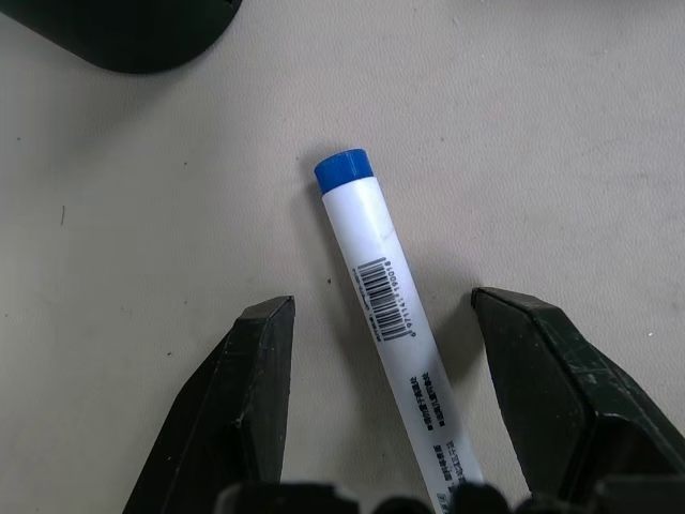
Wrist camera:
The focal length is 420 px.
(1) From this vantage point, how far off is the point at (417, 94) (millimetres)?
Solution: about 109 millimetres
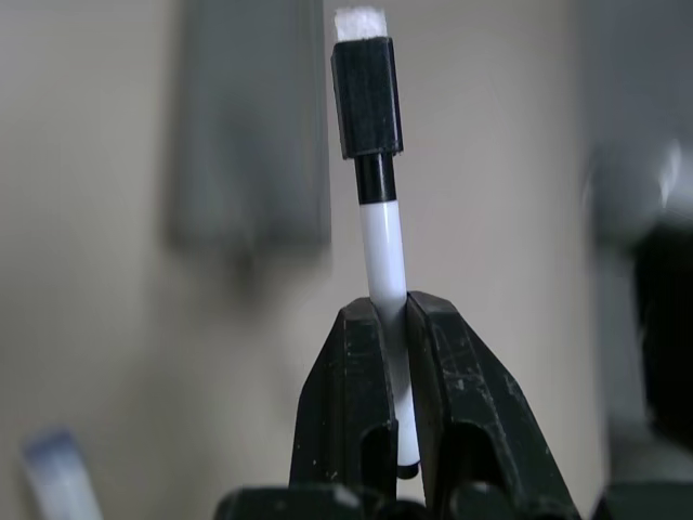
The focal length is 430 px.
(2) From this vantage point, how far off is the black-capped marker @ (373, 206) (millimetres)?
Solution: about 92 millimetres
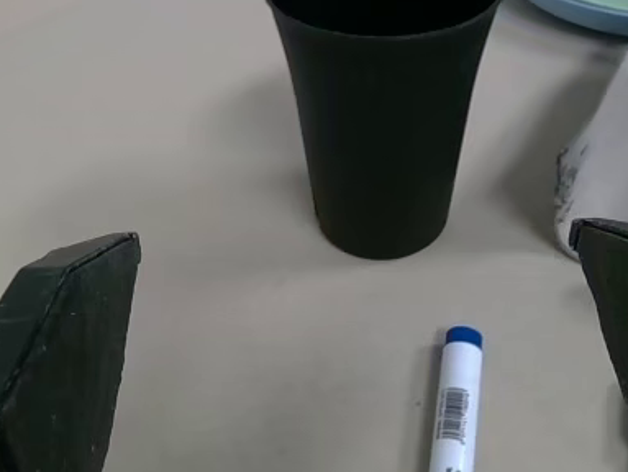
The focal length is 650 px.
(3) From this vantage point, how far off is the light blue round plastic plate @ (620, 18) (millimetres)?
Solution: about 333 millimetres
